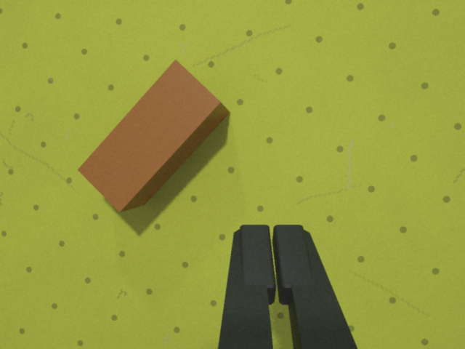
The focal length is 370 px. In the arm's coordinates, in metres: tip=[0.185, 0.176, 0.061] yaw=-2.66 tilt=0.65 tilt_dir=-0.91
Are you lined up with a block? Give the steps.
Block: pixel (153, 139)
Where the gripper would land if lowered straight down: (273, 211)
Offset right in the image ≈ -0.039 m
Offset up in the image ≈ 0.026 m
Image right, in the arm's axes = (cos(yaw), sin(yaw)) = (cos(-2.66), sin(-2.66)) = (-0.886, -0.463)
Image up, in the arm's axes = (-sin(yaw), cos(yaw)) = (0.463, -0.886)
Move = offset right · image right + offset up · image up = -0.039 · (-0.886, -0.463) + 0.026 · (0.463, -0.886) = (0.047, -0.005) m
New position = tip + move = (0.185, 0.176) + (0.047, -0.005) = (0.232, 0.171) m
Length of the move = √(0.047² + (-0.005)²) = 0.047 m
Lined up (within 0.02 m)? 0.047 ≥ 0.02, so no
